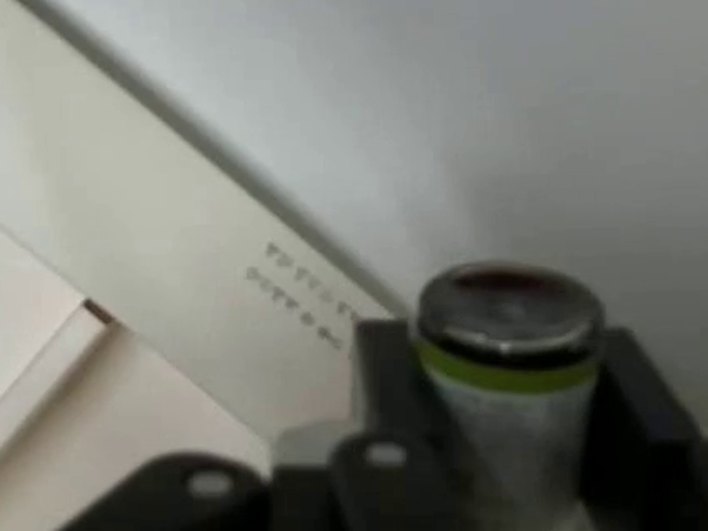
What's the camera's distance to the bottle at (518, 420)?
=> 15.5 centimeters
quick check: the spot at (602, 183) or the spot at (503, 288) closer to cam?
=> the spot at (503, 288)
i need the depth for the spot at (50, 124)
=> 23.0 centimeters
